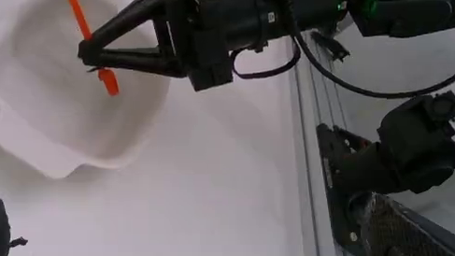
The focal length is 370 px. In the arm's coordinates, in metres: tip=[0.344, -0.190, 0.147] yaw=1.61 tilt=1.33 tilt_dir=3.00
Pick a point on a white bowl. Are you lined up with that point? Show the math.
White bowl: at (20, 137)
Going straight down, the gripper lands: below the picture
Error right in the picture ≈ -0.031 m
Error up in the picture ≈ 0.100 m
Picture right, in the arm's axes = (cos(yaw), sin(yaw)) = (cos(1.61), sin(1.61)) = (-0.039, 0.999)
Picture up, in the arm's axes = (-sin(yaw), cos(yaw)) = (-0.999, -0.039)
Move = error right × picture right + error up × picture up = -0.031 × (-0.039, 0.999) + 0.100 × (-0.999, -0.039) = (-0.099, -0.035) m
Target = tip + move = (0.344, -0.190) + (-0.099, -0.035) = (0.245, -0.225) m
Length of the move = √((-0.099)² + (-0.035)²) = 0.105 m
Lined up (within 0.02 m)? 0.105 ≥ 0.02, so no
